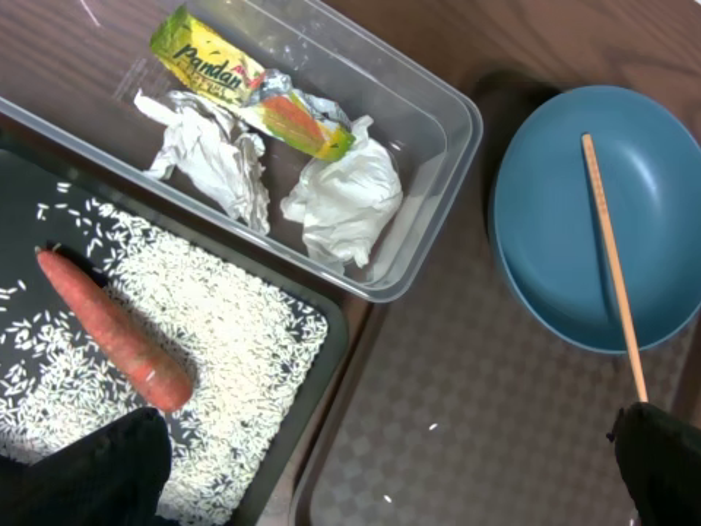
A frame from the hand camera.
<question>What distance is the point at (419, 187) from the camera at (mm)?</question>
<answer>319 millimetres</answer>
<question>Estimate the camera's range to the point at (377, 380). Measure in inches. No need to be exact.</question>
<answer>14 inches</answer>
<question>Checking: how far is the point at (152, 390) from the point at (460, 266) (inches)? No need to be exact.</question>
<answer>9 inches</answer>
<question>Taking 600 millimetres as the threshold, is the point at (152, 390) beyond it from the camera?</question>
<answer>no</answer>
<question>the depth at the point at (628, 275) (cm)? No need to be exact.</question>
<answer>39 centimetres</answer>
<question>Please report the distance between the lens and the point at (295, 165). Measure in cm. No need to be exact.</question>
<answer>35 centimetres</answer>
